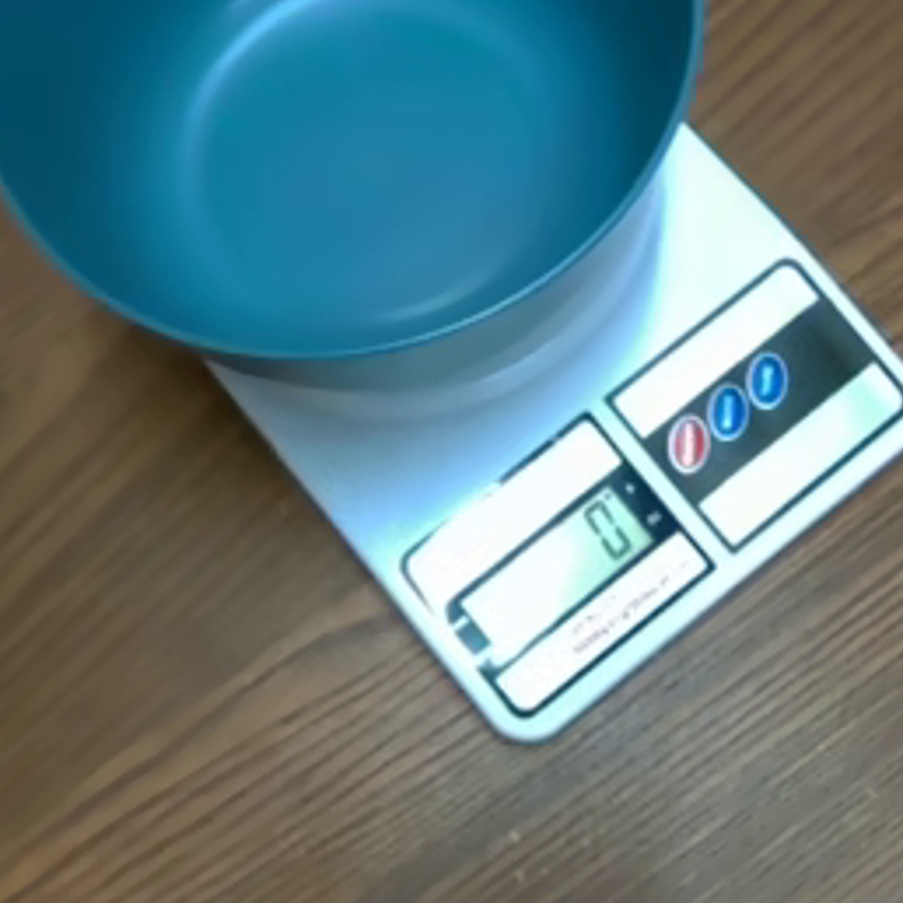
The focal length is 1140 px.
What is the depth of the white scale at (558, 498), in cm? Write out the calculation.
Actual span ~ 15.0 cm
Opposite edges: (369, 562), (786, 231)
Span in the image = sqrt((786 - 369)**2 + (562 - 231)**2) = 532 px
Distance from the camera = focal length * actual span / span in the image = 1140 * 15.0 / 532 = 32.1 cm
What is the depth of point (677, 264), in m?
0.319
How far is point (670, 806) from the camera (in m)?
0.311
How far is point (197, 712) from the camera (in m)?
0.324
